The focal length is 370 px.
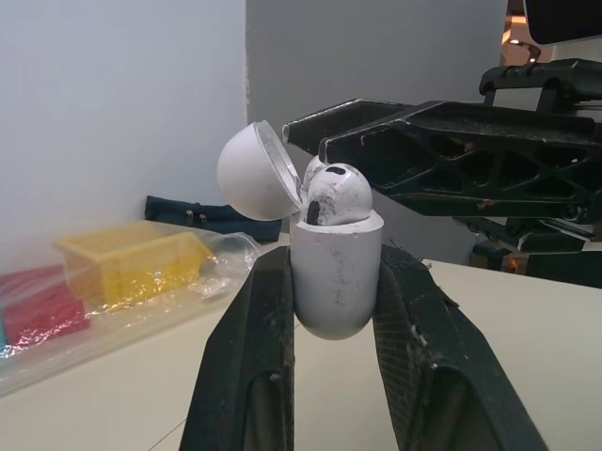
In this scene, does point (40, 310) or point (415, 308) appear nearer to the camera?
point (415, 308)

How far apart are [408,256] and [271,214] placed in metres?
0.032

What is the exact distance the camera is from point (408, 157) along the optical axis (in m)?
0.088

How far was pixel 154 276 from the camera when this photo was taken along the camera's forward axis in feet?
1.544

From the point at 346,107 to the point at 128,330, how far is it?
0.389 metres

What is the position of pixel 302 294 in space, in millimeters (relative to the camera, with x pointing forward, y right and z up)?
(81, 1, -15)

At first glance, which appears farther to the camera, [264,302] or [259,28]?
[259,28]

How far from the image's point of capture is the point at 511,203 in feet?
0.316

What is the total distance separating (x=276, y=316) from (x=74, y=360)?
38.1cm

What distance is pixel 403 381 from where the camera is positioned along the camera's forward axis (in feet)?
0.216

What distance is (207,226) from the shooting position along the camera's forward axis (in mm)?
662

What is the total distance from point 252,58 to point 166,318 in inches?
27.41

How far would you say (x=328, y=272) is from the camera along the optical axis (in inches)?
2.98

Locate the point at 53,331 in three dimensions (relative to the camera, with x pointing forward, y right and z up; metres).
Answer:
(0.364, -0.243, -0.102)

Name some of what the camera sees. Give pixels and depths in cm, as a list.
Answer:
- lid [255,169]: 7.4 cm
- earbud case [337,283]: 7.6 cm

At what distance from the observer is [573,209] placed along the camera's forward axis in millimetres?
99

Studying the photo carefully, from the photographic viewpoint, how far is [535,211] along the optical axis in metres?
0.099

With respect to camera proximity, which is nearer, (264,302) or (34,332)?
(264,302)
